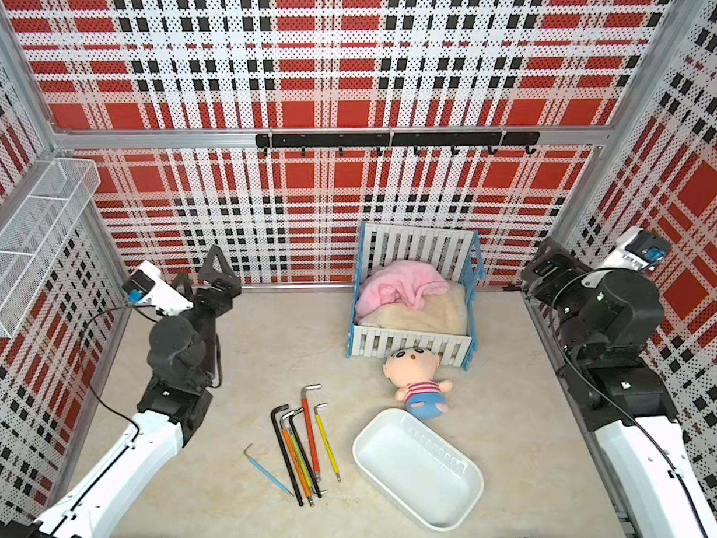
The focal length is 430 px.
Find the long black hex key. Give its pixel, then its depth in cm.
(273, 414), 97.5 cm
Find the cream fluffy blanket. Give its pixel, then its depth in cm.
(445, 311), 106.3 cm
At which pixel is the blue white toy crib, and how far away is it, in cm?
(412, 295), 102.3 cm
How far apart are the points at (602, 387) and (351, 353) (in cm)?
64.5
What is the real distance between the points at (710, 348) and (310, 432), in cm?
73.8
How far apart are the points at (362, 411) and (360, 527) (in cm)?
25.6
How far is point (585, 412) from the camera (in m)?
0.490
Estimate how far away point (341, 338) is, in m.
1.127
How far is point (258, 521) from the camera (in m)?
0.837
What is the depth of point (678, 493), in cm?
41.4
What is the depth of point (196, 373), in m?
0.593
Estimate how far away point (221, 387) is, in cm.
67.0
